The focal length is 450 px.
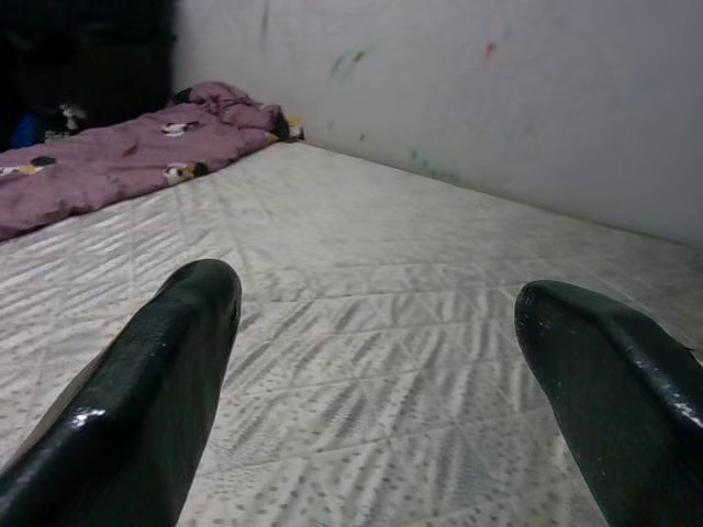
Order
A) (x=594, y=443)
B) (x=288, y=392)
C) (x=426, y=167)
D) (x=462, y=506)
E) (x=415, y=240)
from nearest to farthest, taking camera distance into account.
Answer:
(x=594, y=443), (x=462, y=506), (x=288, y=392), (x=415, y=240), (x=426, y=167)

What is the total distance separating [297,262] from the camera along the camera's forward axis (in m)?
0.844

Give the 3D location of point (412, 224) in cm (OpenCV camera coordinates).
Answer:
(14.0, -9.0, 106.9)

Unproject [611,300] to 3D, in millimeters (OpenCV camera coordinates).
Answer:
(47, 7, 81)

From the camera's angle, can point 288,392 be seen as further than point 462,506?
Yes

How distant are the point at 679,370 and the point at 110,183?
1101 millimetres

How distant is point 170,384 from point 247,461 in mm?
467

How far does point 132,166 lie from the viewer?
3.526ft

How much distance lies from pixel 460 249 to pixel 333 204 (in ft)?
1.092

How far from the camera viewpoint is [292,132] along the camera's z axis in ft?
4.902

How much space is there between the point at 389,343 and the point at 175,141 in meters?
0.931

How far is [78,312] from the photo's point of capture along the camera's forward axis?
0.648 m

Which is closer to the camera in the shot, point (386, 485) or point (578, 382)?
point (578, 382)

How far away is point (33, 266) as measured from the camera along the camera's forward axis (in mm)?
731

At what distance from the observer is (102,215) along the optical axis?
906 mm

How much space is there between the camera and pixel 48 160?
1.079 meters

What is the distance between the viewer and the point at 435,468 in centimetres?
50.7
